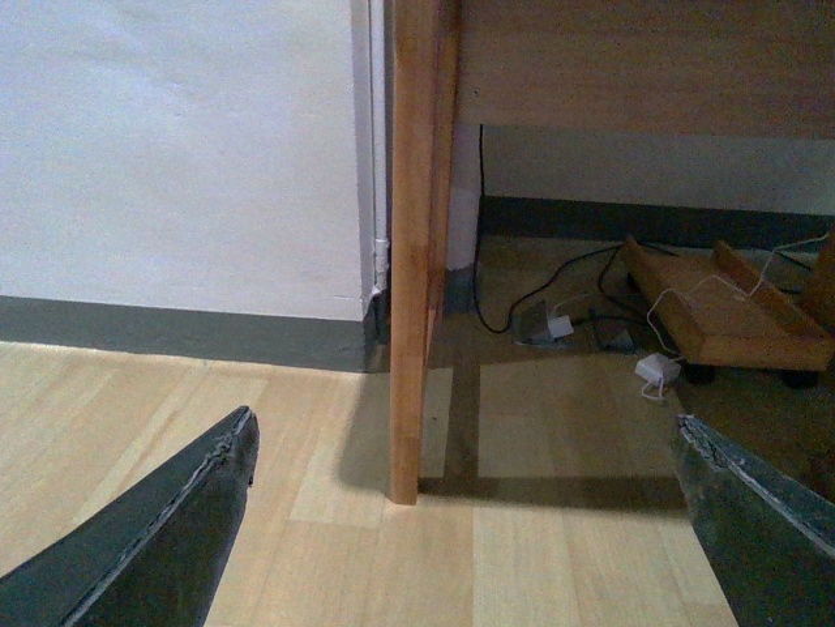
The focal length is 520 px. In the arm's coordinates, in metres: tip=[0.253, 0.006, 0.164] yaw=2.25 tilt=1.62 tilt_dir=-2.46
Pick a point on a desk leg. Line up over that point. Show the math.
Desk leg: at (414, 263)
Spot straight below the gripper: below the image
Gap right in the image ≈ -0.007 m
Gap up in the image ≈ 0.389 m
Image right, in the arm's axes = (cos(yaw), sin(yaw)) = (cos(2.25), sin(2.25)) = (-0.628, 0.778)
Image up, in the arm's axes = (-sin(yaw), cos(yaw)) = (-0.778, -0.628)
Move = gap right * image right + gap up * image up = -0.007 * (-0.628, 0.778) + 0.389 * (-0.778, -0.628) = (-0.298, -0.250) m
New position = tip + move = (0.253, 0.006) + (-0.298, -0.250) = (-0.045, -0.244) m
Length of the move = sqrt((-0.298)^2 + (-0.250)^2) = 0.389 m
Already lined up (within 0.02 m)? 0.389 >= 0.02, so no
